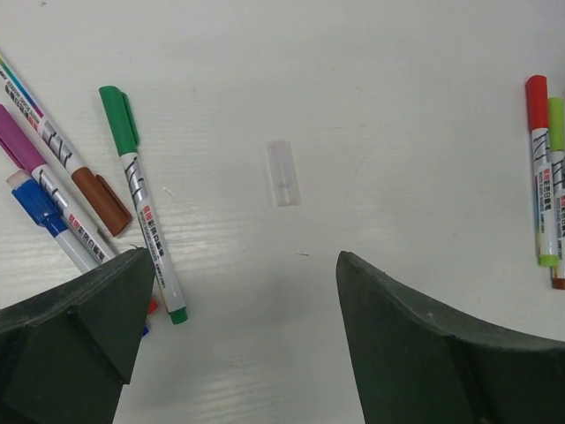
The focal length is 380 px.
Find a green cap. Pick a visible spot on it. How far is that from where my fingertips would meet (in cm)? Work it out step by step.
Where the fingertips would meet: pixel (242, 258), depth ≈ 14.9 cm
Green cap: pixel (116, 103), depth ≈ 21.8 cm
Ahead = object depth - fingertip depth = 21.8 - 14.9 = 6.9 cm
Right of the fingertips ≈ -7.5 cm
Down from the fingertips ≈ -8.1 cm
Total distance = √(ahead² + right² + down²) = √(6.9² + (-7.5)² + (-8.1)²) = 13.0 cm
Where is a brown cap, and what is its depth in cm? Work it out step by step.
Position in the image: (108, 207)
Edges: (80, 167), (124, 228)
Size in pixels = √((124 - 80)² + (228 - 167)²) = 75 px
Physical size ≈ 4.1 cm
Depth = focal length · physical size / size in pixels = 380 · 4.1 / 75 = 20.8 cm
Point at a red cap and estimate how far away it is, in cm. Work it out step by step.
Position in the image: (537, 94)
Edges: (535, 75), (538, 127)
Size in pixels = √((538 - 535)² + (127 - 75)²) = 52 px
Physical size ≈ 4.0 cm
Depth = focal length · physical size / size in pixels = 380 · 4.0 / 52 = 29.2 cm
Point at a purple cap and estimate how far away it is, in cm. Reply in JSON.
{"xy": [3, 128], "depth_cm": 20.5}
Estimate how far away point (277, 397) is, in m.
0.221
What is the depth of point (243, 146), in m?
0.239
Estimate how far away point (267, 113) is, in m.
0.246
